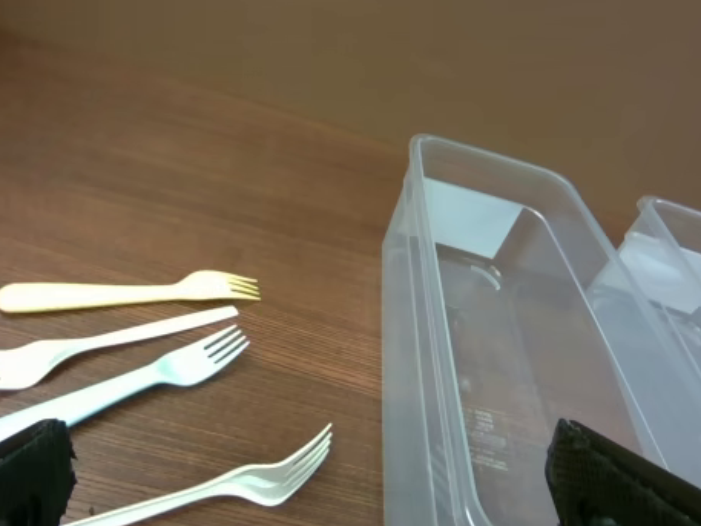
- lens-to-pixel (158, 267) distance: 339 millimetres
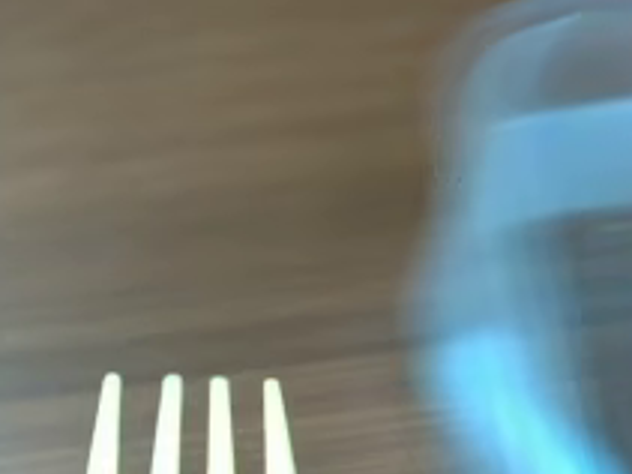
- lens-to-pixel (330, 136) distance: 291 millimetres
